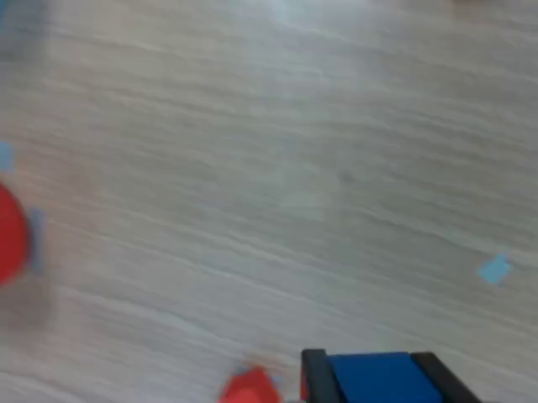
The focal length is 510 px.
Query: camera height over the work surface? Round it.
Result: The camera is 11 in above the work surface.
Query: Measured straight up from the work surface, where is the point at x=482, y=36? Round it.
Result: The point at x=482, y=36 is 0 in above the work surface.
